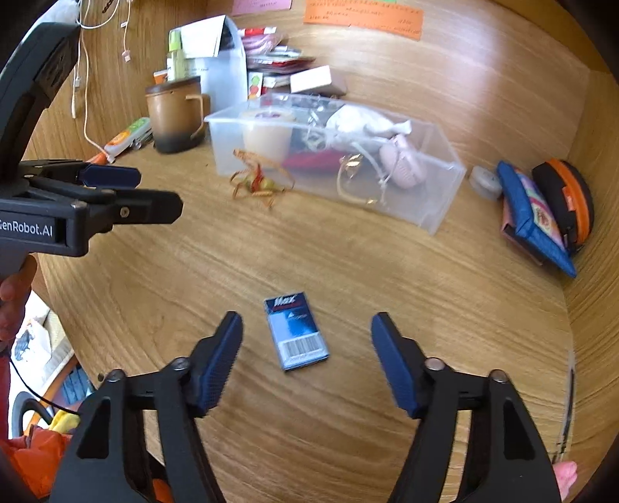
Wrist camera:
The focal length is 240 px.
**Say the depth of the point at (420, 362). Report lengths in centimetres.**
7.3 centimetres

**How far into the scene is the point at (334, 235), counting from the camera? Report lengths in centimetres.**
20.3 centimetres

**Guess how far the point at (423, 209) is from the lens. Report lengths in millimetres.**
203 millimetres

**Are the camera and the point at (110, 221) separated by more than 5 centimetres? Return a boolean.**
true

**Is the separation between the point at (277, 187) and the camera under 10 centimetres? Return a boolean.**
false

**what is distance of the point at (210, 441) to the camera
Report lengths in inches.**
3.6 inches

